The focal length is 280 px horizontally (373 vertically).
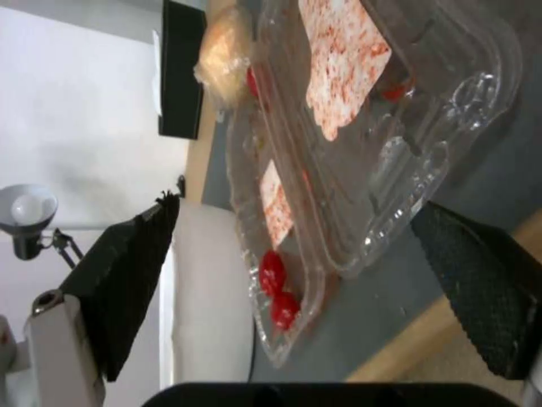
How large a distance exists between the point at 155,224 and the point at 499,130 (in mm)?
131

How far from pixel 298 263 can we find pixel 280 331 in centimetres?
4.4

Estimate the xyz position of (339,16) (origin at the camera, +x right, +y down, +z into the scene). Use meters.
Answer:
(0.045, -0.090, 0.180)

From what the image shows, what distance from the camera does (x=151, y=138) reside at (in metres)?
0.820

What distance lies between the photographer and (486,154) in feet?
0.340

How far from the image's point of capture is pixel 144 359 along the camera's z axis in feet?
3.483

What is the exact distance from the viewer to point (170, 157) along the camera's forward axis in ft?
2.882

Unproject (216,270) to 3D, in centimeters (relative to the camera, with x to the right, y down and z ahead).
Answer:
(-5.8, 5.6, 29.6)

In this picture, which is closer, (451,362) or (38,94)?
(451,362)

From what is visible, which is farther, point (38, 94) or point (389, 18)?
point (38, 94)

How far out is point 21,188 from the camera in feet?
2.246

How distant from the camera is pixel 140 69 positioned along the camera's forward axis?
2.297ft

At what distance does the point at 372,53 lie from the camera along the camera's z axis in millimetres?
154

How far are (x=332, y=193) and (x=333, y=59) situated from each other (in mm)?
67

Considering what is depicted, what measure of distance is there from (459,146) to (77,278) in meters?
0.140

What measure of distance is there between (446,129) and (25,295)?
1217mm

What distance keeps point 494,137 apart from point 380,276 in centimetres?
7.5

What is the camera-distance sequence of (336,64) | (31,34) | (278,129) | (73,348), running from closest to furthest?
(73,348)
(336,64)
(278,129)
(31,34)

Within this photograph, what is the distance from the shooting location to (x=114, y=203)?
0.920 m

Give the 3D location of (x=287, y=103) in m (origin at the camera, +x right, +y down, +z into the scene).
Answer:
(0.015, -0.065, 0.246)

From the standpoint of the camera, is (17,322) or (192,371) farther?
(17,322)

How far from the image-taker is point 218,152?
19.11 inches

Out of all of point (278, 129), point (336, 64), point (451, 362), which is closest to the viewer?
point (451, 362)
